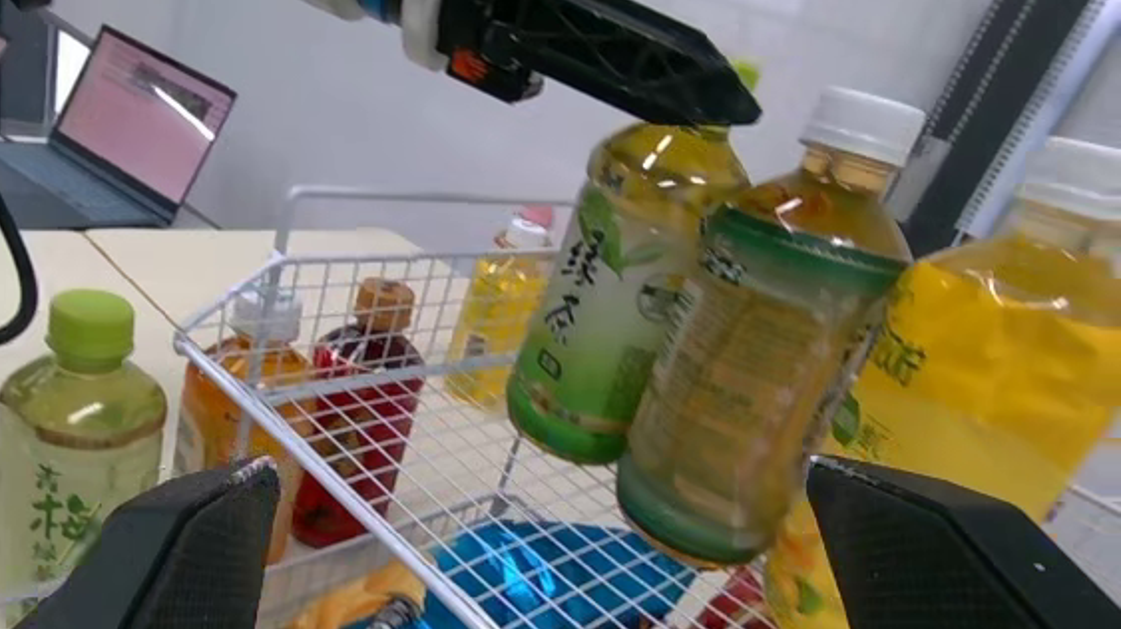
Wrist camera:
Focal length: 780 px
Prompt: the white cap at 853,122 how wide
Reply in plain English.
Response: It's about 0.6 inches across.

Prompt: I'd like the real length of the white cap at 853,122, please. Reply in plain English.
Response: around 1.2 inches

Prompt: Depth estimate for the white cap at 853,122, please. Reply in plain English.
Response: About 8.6 inches from the camera.

